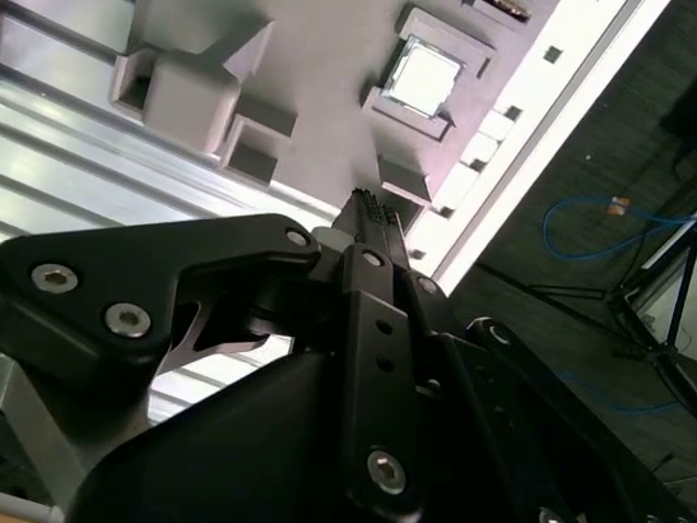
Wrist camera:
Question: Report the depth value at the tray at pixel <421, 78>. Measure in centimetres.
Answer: approx. 29.4 centimetres

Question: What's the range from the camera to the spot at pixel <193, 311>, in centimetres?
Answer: approx. 9.8 centimetres

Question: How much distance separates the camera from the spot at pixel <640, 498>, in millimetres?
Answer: approx. 86 millimetres

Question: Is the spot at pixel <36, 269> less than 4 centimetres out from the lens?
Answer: no

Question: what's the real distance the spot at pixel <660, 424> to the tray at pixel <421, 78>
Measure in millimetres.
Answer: approx. 1882 millimetres

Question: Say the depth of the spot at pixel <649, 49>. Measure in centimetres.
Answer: approx. 109.0 centimetres

